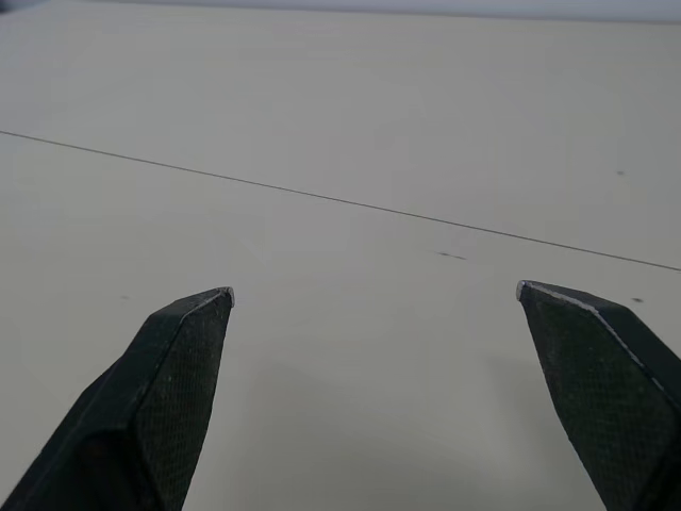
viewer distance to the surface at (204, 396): 82 mm
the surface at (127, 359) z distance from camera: 65 mm
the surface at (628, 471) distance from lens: 64 mm
